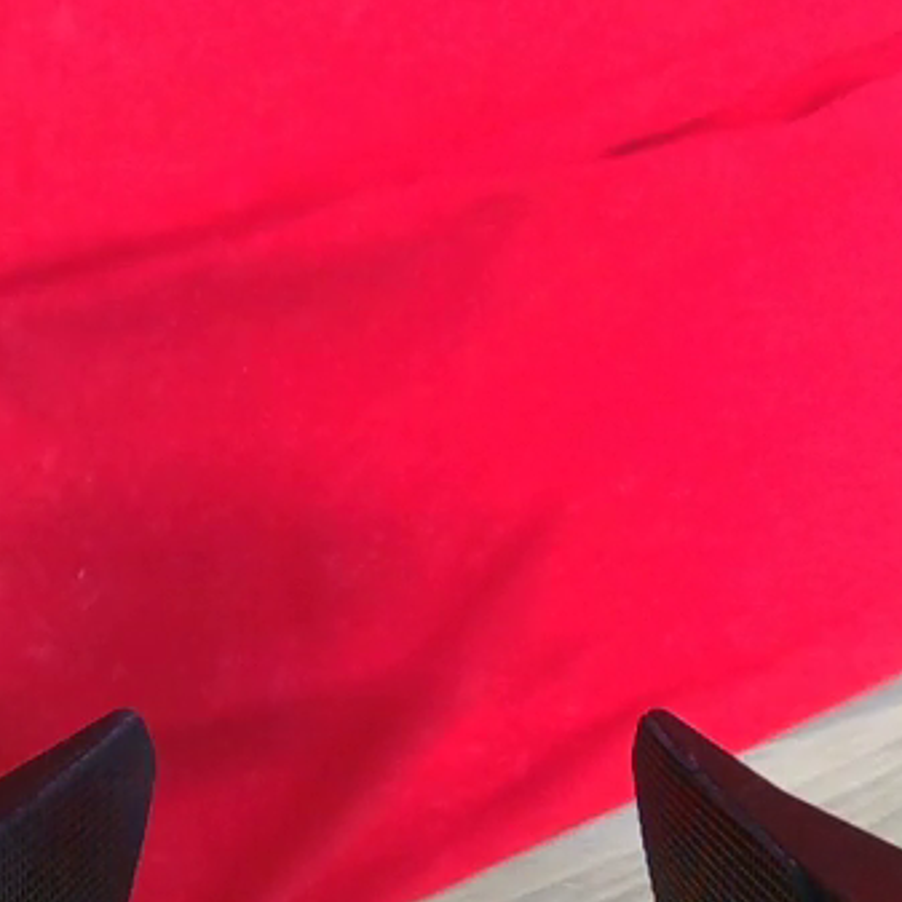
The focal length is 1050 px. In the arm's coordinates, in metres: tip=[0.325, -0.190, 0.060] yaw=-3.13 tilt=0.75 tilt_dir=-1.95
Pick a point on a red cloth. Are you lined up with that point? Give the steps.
Red cloth: pixel (378, 368)
Spot straight below the gripper: (316, 664)
Gap right in the image ≈ 0.011 m
Gap up in the image ≈ 0.052 m
Image right, in the arm's axes = (cos(yaw), sin(yaw)) = (cos(-3.13), sin(-3.13)) = (-1.000, -0.012)
Image up, in the arm's axes = (-sin(yaw), cos(yaw)) = (0.012, -1.000)
Move = gap right × image right + gap up × image up = 0.011 × (-1.000, -0.012) + 0.052 × (0.012, -1.000) = (-0.010, -0.052) m
Goal = tip + move = (0.325, -0.190) + (-0.010, -0.052) = (0.315, -0.242) m
Length of the move = √((-0.010)² + (-0.052)²) = 0.053 m
Lined up (within 0.02 m)? 0.053 ≥ 0.02, so no
